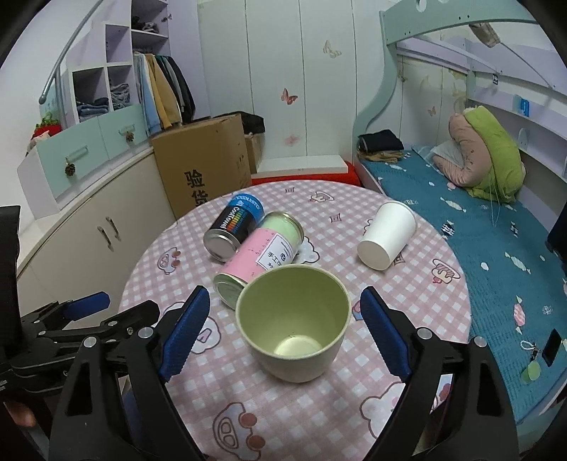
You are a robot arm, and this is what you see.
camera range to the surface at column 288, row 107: 148.6 centimetres
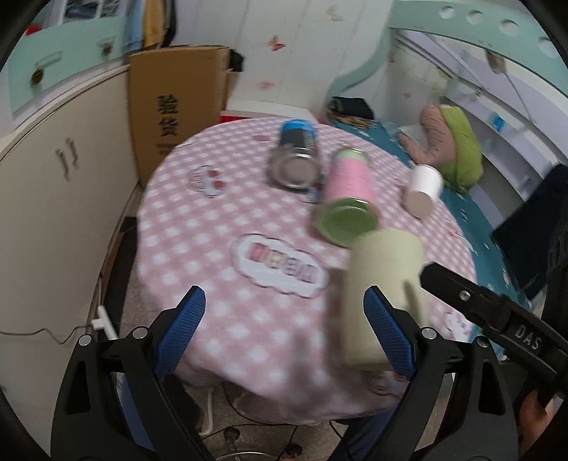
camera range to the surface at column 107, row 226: 78.4 centimetres
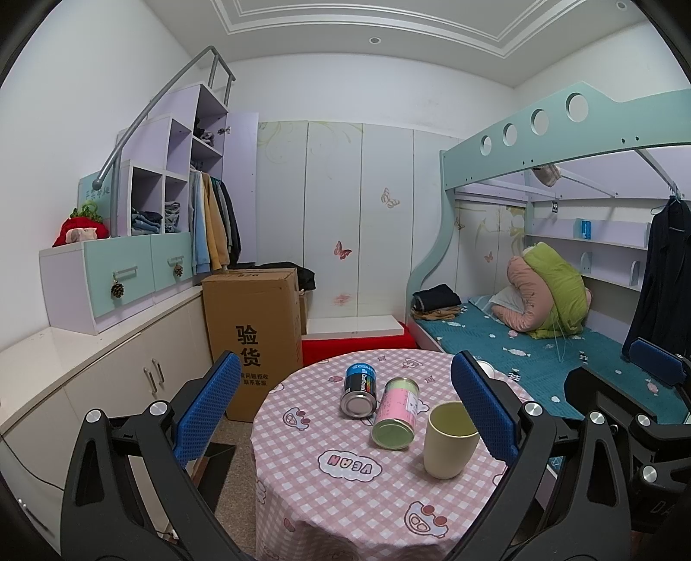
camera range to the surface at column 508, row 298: 160.3 centimetres
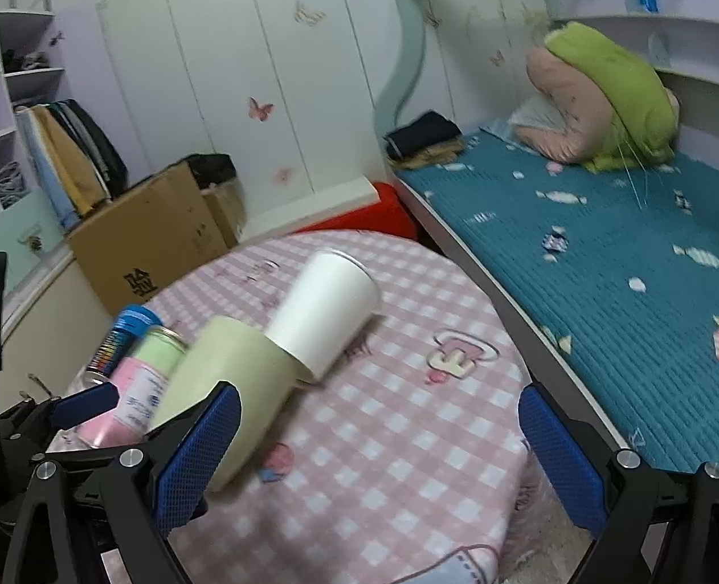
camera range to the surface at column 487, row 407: 20.5 centimetres
